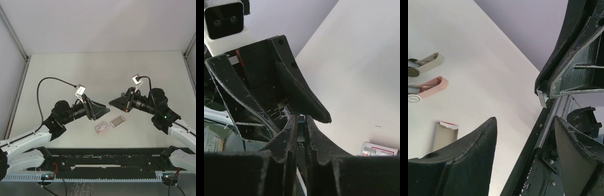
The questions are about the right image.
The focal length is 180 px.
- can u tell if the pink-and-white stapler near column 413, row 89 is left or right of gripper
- Left
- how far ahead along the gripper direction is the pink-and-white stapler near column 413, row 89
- 5.4 in
